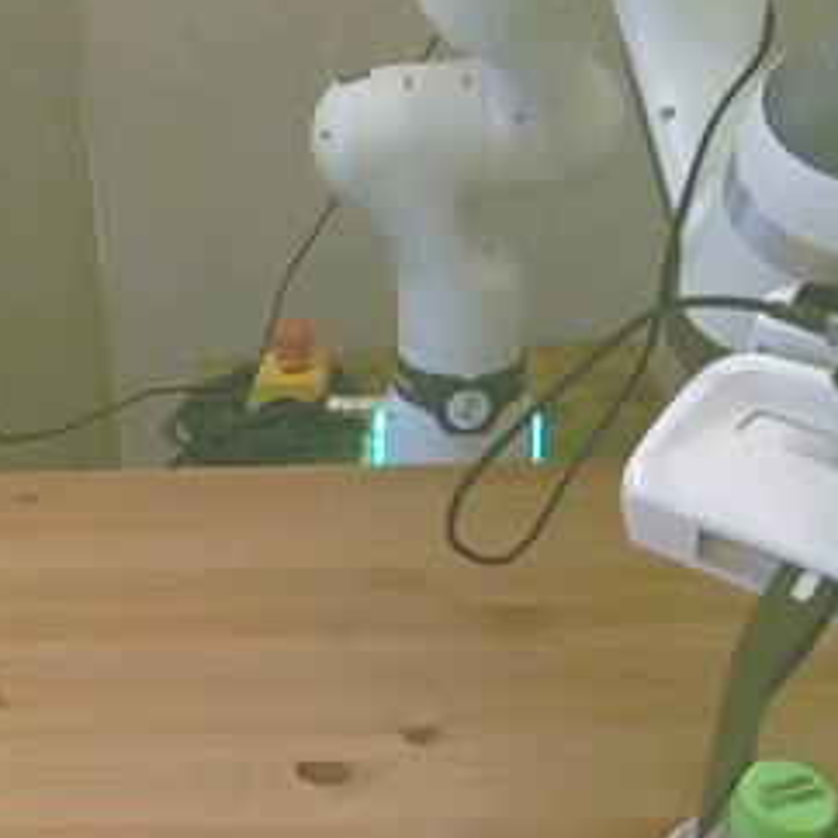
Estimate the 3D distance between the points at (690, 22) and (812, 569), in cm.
32.6
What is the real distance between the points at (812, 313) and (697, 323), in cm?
10.2
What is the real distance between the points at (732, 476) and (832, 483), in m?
0.033
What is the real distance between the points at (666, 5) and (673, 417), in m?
0.265
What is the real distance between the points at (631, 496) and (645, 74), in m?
0.285
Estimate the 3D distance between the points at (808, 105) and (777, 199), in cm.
3.4
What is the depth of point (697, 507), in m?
0.478
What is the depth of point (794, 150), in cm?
49.9
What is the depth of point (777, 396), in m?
0.492
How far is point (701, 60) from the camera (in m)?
0.654
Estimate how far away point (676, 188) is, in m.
0.648
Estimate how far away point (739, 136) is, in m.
0.527
